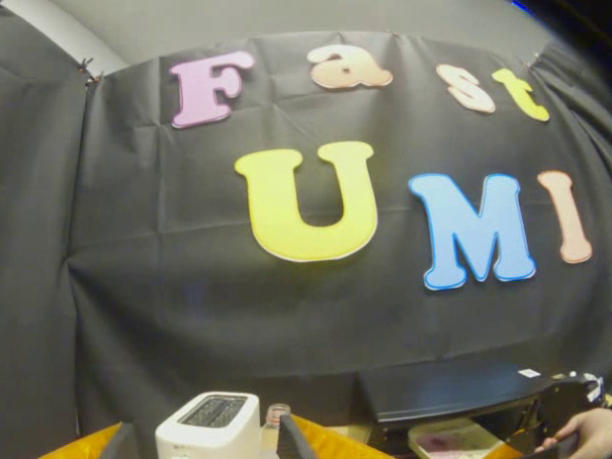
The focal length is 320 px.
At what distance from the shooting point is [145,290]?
0.699 metres

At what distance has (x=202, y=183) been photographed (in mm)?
816

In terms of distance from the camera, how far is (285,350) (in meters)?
0.672

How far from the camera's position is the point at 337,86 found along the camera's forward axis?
928mm

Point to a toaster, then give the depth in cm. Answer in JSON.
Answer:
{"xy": [209, 433], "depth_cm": 33.5}

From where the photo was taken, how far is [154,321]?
0.683m

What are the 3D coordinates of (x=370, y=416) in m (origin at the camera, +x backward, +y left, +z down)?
(-0.380, -0.117, 0.289)

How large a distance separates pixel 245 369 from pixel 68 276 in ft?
1.836

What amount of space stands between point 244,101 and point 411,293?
2.568 feet

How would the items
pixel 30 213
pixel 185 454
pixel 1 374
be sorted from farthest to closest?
pixel 30 213 → pixel 1 374 → pixel 185 454

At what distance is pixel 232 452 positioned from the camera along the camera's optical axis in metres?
0.325

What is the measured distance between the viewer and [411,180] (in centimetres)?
79.8

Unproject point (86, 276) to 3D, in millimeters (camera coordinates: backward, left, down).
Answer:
(-687, 580, 129)

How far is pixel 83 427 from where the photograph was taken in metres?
0.593

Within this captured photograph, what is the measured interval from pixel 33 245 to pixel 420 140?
1087mm

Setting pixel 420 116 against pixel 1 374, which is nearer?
pixel 1 374

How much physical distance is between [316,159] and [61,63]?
1154 mm

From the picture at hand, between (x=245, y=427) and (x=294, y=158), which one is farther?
(x=294, y=158)
